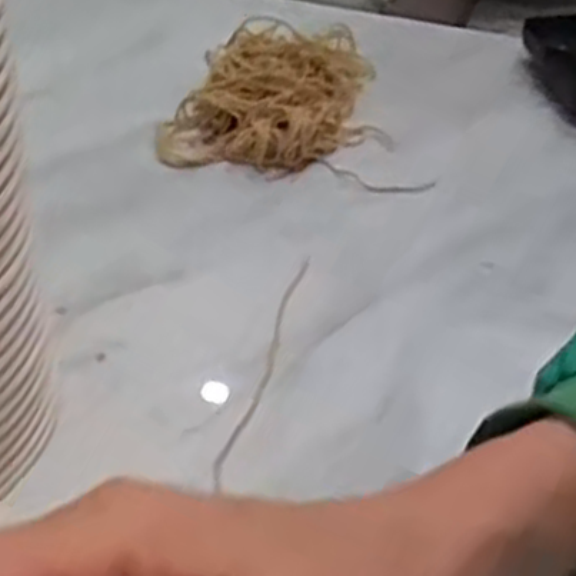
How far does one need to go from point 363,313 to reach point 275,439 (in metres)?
0.087

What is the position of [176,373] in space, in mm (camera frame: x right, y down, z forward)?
(-51, 39, 494)

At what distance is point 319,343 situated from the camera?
0.508 m

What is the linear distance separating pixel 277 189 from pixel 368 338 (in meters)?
0.131

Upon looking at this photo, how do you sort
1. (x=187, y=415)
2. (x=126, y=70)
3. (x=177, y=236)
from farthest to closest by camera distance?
(x=126, y=70)
(x=177, y=236)
(x=187, y=415)

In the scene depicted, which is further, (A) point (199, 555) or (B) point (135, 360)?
(B) point (135, 360)

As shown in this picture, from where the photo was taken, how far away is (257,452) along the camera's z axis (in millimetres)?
466

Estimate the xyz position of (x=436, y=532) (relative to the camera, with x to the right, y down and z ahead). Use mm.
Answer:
(37, 61, 278)

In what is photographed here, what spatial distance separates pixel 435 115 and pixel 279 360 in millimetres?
242

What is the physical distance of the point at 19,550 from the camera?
0.234m

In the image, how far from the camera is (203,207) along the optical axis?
0.583 meters

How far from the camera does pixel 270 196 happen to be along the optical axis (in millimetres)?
604

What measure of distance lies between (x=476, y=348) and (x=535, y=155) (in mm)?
168

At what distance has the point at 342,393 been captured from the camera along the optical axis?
19.15 inches

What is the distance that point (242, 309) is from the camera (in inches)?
20.90

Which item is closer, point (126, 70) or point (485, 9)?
point (126, 70)

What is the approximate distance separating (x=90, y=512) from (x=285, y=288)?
1.015 ft

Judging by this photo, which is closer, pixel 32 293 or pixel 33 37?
pixel 32 293

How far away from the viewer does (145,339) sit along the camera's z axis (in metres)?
0.510

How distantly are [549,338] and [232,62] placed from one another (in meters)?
0.259

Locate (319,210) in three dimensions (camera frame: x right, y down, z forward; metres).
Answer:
(0.017, -0.042, 0.593)

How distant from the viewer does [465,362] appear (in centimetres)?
50.4

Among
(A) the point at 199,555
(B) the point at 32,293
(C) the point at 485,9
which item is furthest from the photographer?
(C) the point at 485,9
